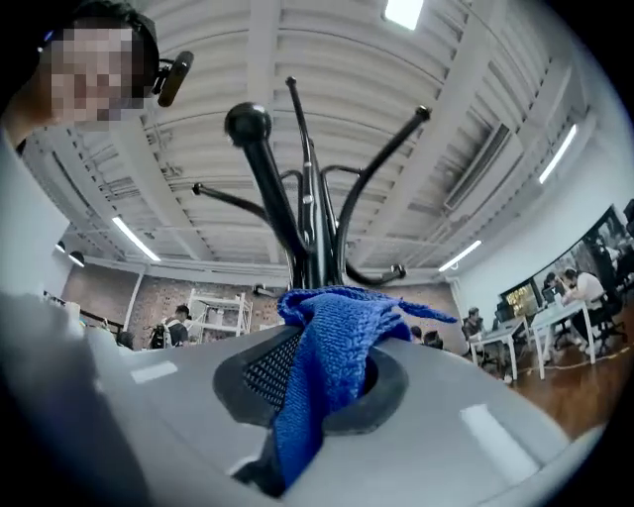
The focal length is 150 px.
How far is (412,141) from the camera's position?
134.0 centimetres

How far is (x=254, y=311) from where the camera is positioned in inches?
112.63

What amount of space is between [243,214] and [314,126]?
165.6 cm

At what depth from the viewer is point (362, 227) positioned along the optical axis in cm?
264.1

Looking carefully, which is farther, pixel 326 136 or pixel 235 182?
pixel 235 182

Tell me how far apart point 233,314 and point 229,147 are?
2912 mm

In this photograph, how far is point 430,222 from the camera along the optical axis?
2524 millimetres

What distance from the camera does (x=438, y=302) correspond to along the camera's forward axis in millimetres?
3489

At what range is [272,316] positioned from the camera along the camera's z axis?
9.411 ft

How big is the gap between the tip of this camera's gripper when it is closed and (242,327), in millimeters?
2999

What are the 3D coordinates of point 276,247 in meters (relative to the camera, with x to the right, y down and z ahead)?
(-0.651, -0.066, 2.539)

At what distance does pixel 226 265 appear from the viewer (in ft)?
9.11

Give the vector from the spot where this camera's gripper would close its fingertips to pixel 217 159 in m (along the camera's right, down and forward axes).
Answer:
(-1.173, -1.158, 1.365)

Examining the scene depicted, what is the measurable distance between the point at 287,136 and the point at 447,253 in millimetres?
4593

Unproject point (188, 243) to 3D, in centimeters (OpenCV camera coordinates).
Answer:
(-230.4, -14.2, 227.6)

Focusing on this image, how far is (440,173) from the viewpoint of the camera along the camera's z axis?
165.0 centimetres

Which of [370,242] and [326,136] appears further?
[370,242]

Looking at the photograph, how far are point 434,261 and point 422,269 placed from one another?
84.3 centimetres

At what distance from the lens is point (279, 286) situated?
125.85 inches

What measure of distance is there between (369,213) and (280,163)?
61.61 inches

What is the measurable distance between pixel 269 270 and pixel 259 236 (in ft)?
2.48

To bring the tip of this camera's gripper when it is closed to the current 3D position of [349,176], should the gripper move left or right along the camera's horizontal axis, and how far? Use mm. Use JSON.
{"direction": "right", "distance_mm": 452}

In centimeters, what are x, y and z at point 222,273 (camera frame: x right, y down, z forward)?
(-213.5, 53.1, 314.2)

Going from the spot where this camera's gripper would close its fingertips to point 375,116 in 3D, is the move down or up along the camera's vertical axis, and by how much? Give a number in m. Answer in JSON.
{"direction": "up", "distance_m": 1.432}

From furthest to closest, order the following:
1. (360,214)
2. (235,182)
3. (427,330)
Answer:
(427,330) > (360,214) > (235,182)

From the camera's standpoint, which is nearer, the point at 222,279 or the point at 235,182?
the point at 235,182

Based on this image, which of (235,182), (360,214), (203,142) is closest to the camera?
(203,142)
